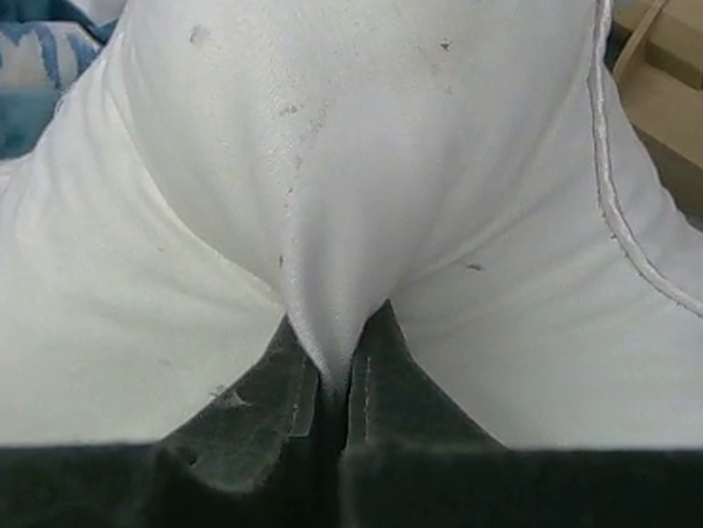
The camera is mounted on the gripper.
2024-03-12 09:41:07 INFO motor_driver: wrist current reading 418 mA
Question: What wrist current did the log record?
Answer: The log recorded a wrist current of 418 mA.

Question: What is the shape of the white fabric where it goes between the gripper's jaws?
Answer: It narrows down to a point, like a funnel.

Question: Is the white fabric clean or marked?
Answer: marked with small dark specks

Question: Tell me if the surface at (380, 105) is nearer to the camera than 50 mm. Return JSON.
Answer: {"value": false}

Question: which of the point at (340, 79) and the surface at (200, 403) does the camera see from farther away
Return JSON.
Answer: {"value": "surface at (200, 403)"}

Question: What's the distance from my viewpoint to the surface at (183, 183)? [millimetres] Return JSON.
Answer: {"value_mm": 151}

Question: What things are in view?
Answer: white fabric, dark gripper jaws, blue and white patterned item, brown cardboard-like item

